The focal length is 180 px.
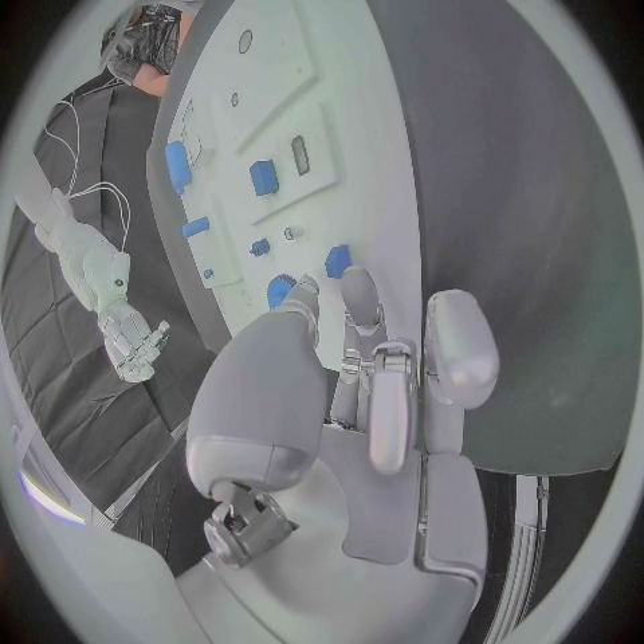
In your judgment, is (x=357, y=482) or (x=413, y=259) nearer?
(x=357, y=482)

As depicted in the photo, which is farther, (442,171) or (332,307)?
(332,307)

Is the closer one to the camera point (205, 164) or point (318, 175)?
point (318, 175)

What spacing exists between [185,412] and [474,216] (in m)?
1.431

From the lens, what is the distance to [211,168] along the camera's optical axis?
0.183m

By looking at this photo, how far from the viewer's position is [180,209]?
0.295m

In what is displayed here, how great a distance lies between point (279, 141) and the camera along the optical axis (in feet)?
0.387

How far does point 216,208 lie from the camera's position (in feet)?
0.664

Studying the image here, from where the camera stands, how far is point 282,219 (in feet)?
0.536

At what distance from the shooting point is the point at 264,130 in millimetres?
125

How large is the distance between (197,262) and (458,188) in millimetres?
393

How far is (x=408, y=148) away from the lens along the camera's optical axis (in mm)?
86

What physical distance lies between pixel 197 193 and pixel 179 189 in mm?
52

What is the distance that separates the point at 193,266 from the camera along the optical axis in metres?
0.374

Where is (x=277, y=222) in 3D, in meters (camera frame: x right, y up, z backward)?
(-0.048, 0.082, -0.169)

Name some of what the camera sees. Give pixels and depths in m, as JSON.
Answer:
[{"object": "board", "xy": [376, 203], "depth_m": 0.113}]

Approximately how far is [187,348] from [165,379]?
0.214 meters

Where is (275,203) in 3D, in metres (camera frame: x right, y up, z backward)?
(-0.045, 0.089, -0.150)
